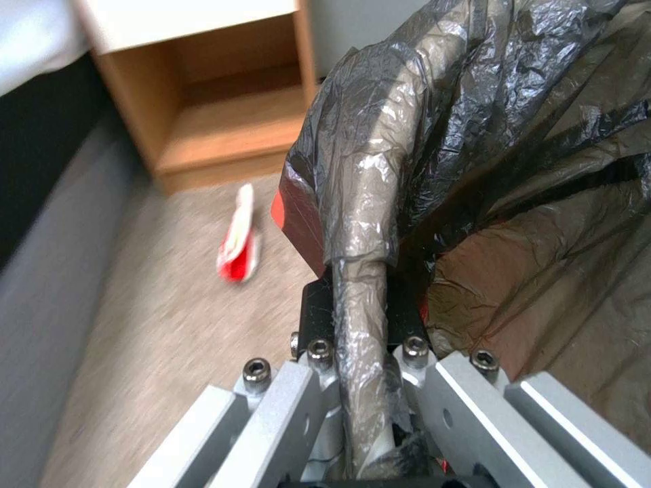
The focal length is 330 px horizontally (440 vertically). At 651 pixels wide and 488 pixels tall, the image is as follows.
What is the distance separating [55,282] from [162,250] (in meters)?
0.190

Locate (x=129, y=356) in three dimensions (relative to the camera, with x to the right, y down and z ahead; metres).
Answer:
(-0.337, 0.143, 0.570)

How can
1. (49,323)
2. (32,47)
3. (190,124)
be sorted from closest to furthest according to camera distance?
(32,47) → (49,323) → (190,124)

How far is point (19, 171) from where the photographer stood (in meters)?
0.474

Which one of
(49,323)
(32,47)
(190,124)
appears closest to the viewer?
(32,47)

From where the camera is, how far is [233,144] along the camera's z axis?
75.5 cm

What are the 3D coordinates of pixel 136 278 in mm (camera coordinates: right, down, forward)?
(-374, 48, 657)

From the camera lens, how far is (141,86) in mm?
667

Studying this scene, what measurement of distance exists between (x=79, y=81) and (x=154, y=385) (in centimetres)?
43.1

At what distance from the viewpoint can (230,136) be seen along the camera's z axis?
0.773 metres

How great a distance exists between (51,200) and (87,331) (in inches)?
7.21

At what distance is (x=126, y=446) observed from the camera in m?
0.493

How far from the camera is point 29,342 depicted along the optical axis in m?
0.477

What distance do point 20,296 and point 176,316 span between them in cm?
21.6

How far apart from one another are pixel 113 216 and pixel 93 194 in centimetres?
7.0

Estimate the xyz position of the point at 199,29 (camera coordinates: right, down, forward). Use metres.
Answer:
(-0.220, -0.288, 0.580)

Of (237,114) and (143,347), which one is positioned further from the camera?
(237,114)

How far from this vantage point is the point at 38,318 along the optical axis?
19.47 inches

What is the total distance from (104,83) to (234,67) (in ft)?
1.140

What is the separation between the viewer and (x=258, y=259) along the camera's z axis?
64.3 cm

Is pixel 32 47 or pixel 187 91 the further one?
pixel 187 91

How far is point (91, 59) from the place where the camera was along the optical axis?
62.3 cm

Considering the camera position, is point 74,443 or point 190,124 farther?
point 190,124
